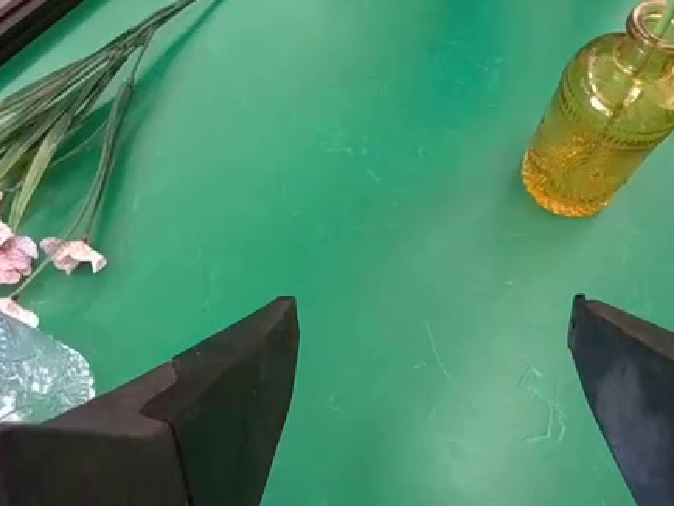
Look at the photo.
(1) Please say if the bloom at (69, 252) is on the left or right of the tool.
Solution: Left!
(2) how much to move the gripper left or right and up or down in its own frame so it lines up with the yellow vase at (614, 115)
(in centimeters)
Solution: Go 9.9 centimetres to the right and 2.5 centimetres up.
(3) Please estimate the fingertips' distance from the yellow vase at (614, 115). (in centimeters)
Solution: Approximately 18.8 centimetres.
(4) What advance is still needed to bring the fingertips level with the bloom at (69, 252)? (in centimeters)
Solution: Still 15.5 centimetres.
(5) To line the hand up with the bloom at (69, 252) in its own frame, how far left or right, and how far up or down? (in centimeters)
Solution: To line the gripper up with the bloom at (69, 252) in its own frame, it should move 18.7 centimetres to the left and 4.8 centimetres down.
